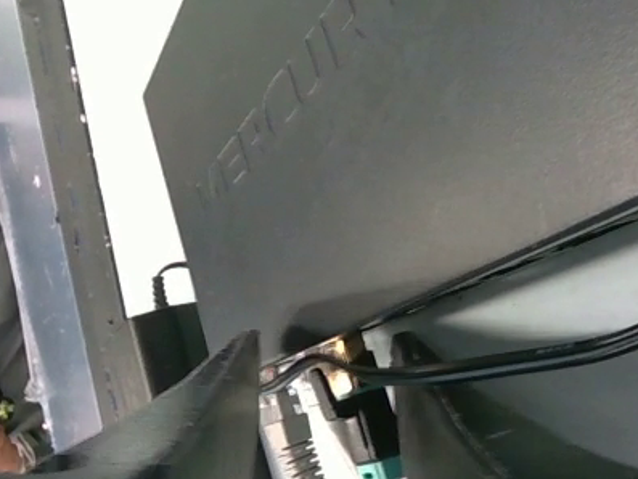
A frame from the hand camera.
Question: Between the teal boot located at (380,474) and point (478,266), which is nearer the lens?
Answer: point (478,266)

Question: What distance is the point located at (328,354) from the camera at, in cm?
Answer: 13.7

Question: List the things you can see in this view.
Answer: I can see a dark box with raised lettering, black cables, plugs, a black block with a cord, a metal-looking frame and two dark gripper fingers.

Question: Estimate how far from the lens point (206,399) is. Give it in cm.
Answer: 9.9

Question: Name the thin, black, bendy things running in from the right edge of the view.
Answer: Black cables.

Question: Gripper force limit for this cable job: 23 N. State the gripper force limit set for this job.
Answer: The gripper force limit is 23 N.

Question: Nearer to camera: point (568,463), or point (319,36)?
Answer: point (568,463)

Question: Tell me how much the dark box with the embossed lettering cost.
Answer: Can't tell from the photo.

